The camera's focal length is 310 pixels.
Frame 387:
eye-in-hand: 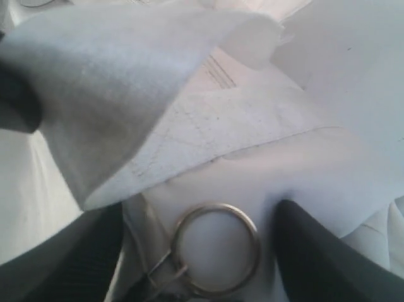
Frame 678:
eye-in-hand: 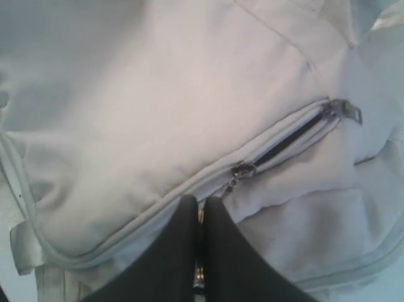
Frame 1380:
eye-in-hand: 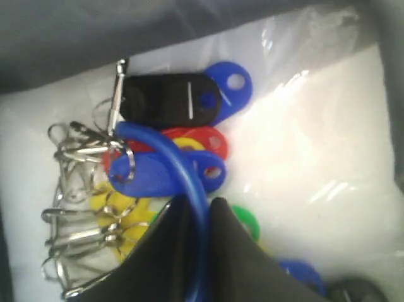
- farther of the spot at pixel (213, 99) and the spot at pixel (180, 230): spot at pixel (213, 99)
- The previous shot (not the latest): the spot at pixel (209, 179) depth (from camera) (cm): 18.1
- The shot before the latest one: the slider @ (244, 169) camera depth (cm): 17.8
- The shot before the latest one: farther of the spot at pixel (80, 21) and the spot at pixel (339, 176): spot at pixel (80, 21)
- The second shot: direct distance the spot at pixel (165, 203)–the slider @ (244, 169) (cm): 5.0
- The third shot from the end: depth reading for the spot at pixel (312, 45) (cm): 25.4
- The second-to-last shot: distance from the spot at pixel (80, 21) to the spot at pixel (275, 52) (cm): 19.2
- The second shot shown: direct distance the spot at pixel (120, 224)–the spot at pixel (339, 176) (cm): 13.0
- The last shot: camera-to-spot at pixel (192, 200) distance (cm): 10.6
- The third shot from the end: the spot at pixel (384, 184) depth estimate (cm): 14.5
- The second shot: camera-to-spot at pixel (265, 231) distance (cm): 18.4
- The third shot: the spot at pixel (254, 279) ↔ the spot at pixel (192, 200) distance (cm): 4.2
